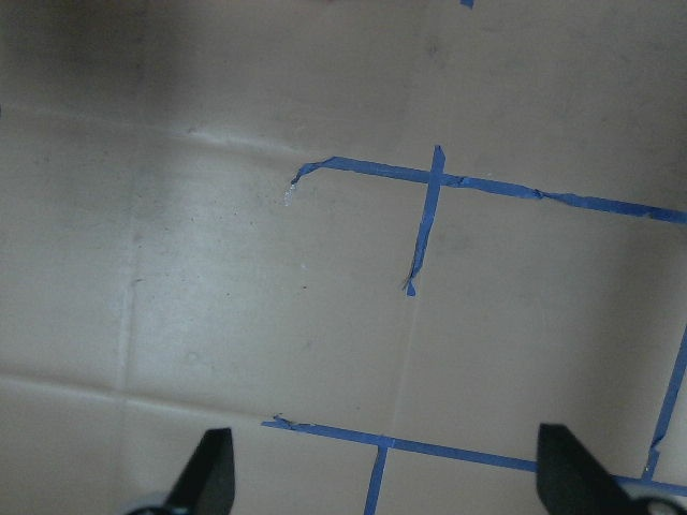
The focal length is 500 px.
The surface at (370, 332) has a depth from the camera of 17.3 inches.
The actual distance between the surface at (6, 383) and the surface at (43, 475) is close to 3.9 inches.
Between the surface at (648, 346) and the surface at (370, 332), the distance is 9.5 inches.
